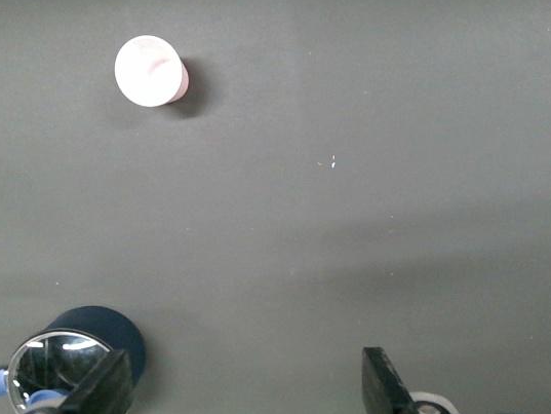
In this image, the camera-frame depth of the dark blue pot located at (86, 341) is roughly 531 mm.
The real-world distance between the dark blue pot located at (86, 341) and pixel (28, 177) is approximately 248 mm.
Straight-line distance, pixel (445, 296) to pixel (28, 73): 668 mm.
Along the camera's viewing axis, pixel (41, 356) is 538 mm out.
